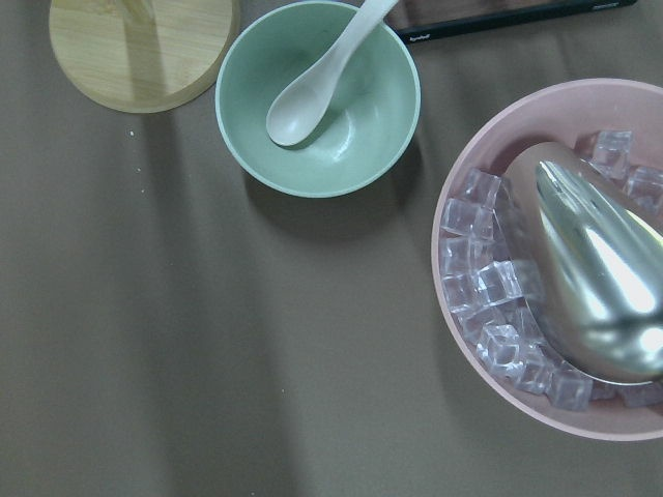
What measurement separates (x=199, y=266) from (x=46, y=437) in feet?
0.543

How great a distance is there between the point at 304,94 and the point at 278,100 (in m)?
0.020

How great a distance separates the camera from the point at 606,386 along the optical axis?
289mm

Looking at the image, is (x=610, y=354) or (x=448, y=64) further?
(x=448, y=64)

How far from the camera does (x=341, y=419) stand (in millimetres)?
347

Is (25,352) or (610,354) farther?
(25,352)

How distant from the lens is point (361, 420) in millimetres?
346

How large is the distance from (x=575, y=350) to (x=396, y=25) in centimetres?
27.0

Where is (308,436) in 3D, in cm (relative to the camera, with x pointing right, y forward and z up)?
(-1.8, 34.6, -13.7)

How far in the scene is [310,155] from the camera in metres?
0.365

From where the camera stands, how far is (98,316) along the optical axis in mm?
357

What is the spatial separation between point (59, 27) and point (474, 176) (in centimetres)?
33.8

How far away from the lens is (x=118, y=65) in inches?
14.58

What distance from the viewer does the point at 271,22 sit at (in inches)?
12.89

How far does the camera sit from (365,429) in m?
0.346

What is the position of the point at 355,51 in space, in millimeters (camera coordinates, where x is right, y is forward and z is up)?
(16, 340, 139)

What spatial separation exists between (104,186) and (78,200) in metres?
0.022

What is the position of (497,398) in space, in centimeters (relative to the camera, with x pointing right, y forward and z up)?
(12.0, 34.7, -11.0)

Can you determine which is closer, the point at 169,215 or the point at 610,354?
the point at 610,354

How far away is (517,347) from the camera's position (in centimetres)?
28.7

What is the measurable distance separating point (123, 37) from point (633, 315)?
0.399 m
